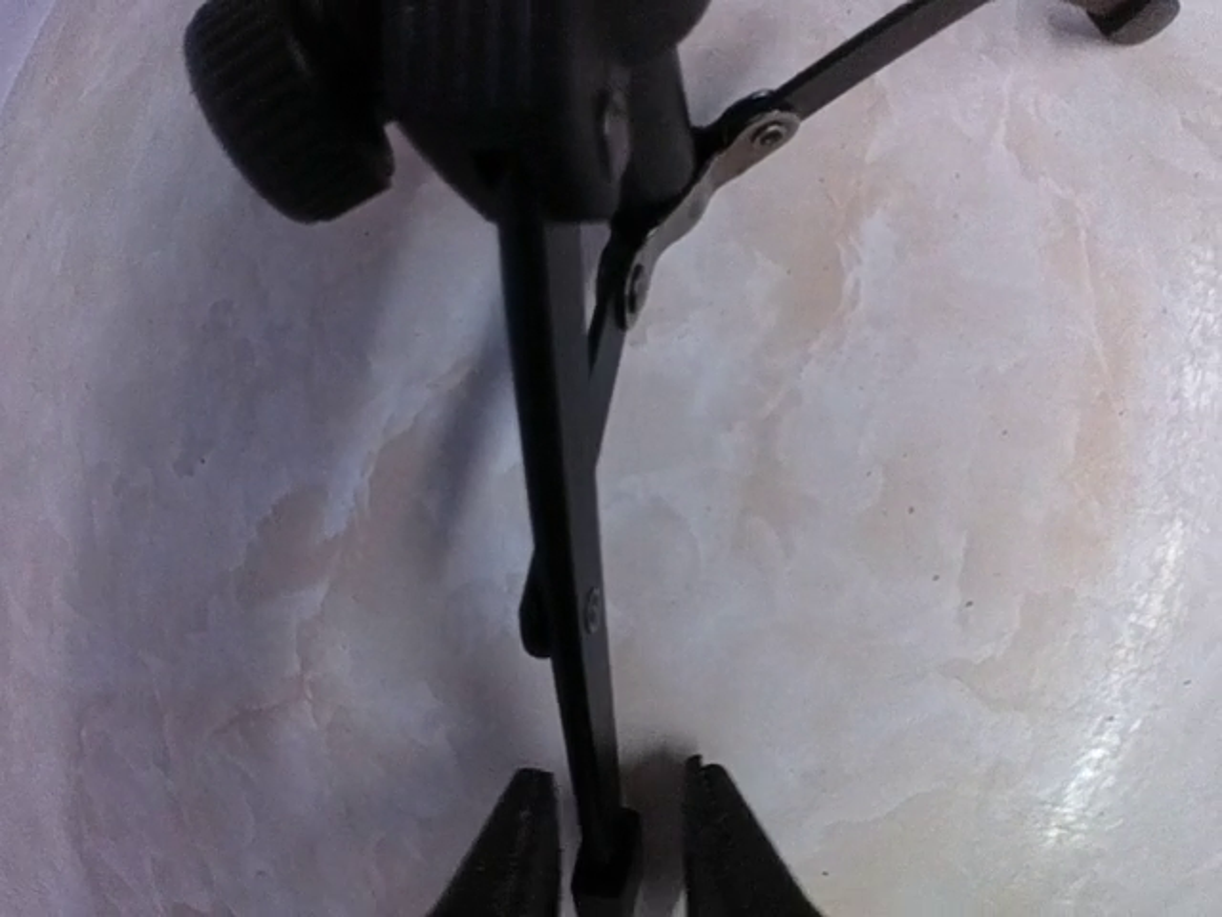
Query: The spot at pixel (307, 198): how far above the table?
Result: 5.8 centimetres.
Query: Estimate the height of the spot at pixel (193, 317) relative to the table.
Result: 0.0 centimetres.
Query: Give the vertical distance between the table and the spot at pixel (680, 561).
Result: 0.0 centimetres.
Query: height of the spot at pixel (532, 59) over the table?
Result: 6.5 centimetres.
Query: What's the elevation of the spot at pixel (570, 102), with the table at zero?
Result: 6.2 centimetres.
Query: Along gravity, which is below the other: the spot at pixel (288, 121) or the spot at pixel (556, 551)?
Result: The spot at pixel (556, 551).
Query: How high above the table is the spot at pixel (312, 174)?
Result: 6.0 centimetres.
